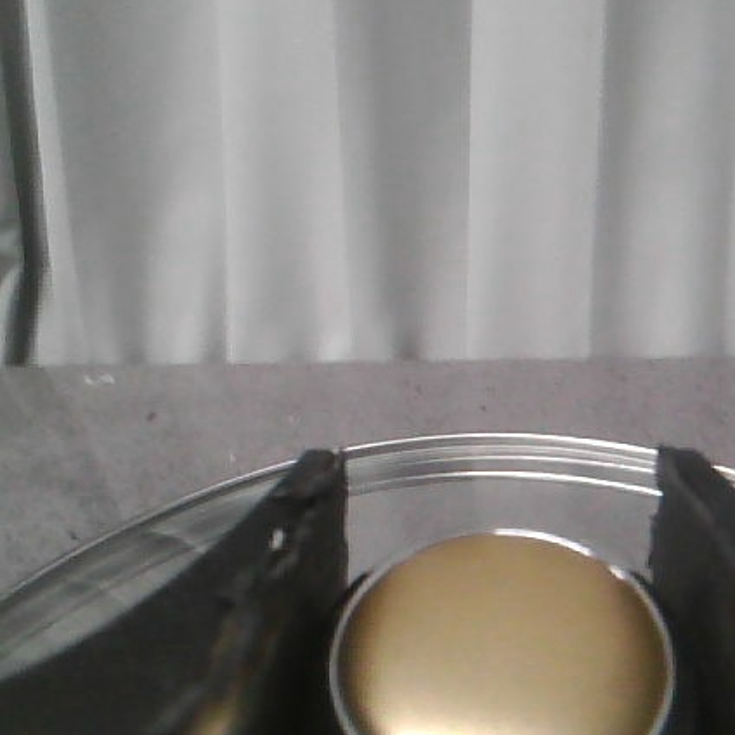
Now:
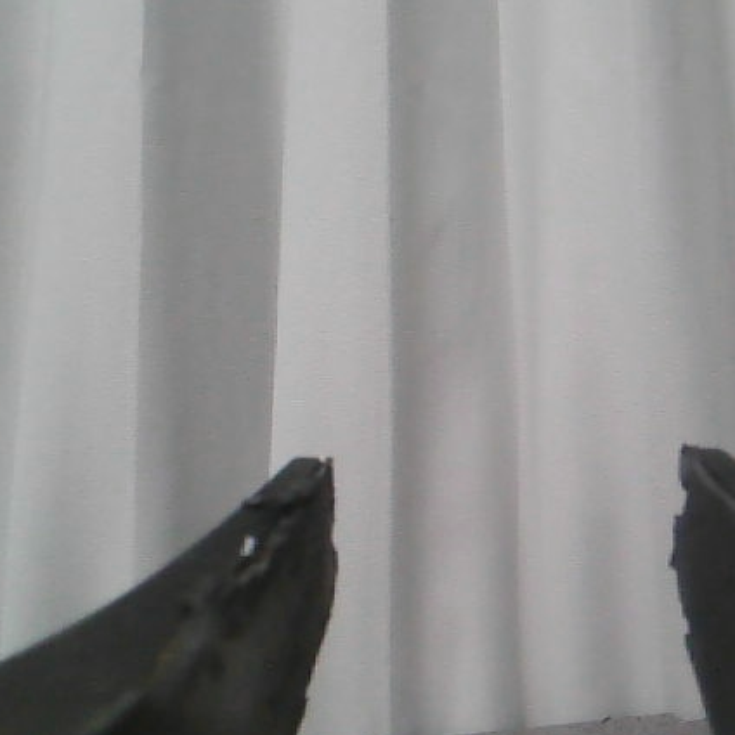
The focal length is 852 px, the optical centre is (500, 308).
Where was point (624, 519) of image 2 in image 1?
out of view
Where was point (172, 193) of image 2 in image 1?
out of view
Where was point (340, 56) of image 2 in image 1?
out of view
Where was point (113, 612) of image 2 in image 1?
on the gripper
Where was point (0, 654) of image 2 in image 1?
[228, 256]
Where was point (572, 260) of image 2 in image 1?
out of view
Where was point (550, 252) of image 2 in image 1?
out of view
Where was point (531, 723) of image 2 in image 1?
[733, 353]
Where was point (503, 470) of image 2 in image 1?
[726, 92]
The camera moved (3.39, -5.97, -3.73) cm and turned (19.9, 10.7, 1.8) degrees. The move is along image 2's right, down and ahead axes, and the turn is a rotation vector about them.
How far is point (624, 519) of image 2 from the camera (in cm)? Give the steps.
Same point in image 1: out of view, so can't triangulate
Estimated depth ≈ 61.0 cm
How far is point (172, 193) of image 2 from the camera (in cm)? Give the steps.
Same point in image 1: out of view, so can't triangulate
Estimated depth ≈ 58.5 cm
